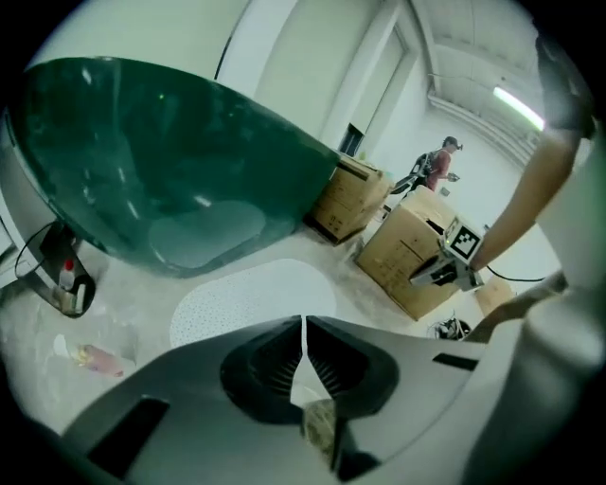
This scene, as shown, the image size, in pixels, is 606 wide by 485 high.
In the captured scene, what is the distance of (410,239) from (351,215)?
368 mm

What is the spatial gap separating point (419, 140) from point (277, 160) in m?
3.68

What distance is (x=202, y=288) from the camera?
46.1cm

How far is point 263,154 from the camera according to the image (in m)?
0.32

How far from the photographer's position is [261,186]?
0.40 meters

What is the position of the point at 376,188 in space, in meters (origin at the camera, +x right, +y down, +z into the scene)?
(0.418, -0.317, 0.722)

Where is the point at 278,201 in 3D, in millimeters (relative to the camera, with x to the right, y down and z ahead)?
(-88, -162, 521)

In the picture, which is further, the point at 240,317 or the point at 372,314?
the point at 372,314

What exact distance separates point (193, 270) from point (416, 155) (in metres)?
3.93

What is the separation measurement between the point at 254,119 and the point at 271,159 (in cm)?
12.1

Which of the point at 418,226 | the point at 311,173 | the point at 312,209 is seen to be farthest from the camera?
the point at 312,209

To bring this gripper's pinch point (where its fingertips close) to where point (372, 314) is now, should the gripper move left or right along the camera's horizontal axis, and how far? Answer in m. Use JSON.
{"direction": "right", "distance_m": 0.360}

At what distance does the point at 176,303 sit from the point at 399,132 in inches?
128.41

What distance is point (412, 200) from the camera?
86.9 centimetres

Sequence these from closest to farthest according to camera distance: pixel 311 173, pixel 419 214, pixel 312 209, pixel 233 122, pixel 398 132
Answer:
1. pixel 233 122
2. pixel 311 173
3. pixel 419 214
4. pixel 312 209
5. pixel 398 132

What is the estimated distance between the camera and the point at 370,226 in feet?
5.48

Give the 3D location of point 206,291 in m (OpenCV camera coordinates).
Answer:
(-0.357, 0.177, 0.463)

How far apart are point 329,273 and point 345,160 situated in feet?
2.21

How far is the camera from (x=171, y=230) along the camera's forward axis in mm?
271

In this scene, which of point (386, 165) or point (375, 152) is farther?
point (386, 165)

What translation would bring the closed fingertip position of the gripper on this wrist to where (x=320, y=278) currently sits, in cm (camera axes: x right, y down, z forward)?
(8.7, 12.4, 61.8)

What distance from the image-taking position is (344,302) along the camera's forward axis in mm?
657

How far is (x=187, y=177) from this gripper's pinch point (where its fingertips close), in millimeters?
319

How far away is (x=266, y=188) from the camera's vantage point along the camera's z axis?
1.377ft

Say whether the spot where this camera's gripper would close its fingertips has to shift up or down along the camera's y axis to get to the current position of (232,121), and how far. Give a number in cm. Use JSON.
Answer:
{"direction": "up", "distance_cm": 28.3}

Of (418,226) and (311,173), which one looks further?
(418,226)

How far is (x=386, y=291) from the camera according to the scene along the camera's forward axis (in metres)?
0.81
